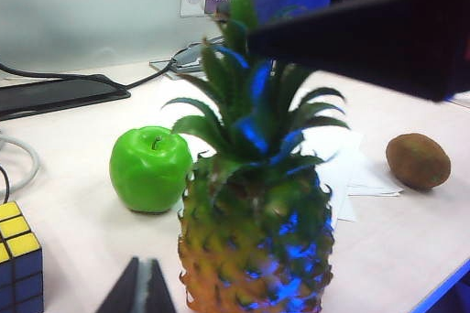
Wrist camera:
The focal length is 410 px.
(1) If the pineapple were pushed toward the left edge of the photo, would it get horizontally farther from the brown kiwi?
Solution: yes
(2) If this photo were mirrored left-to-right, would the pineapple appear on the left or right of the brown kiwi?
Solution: right
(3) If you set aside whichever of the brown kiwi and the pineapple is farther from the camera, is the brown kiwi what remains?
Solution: no
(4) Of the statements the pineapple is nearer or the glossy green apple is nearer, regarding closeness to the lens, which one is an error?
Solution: the glossy green apple is nearer
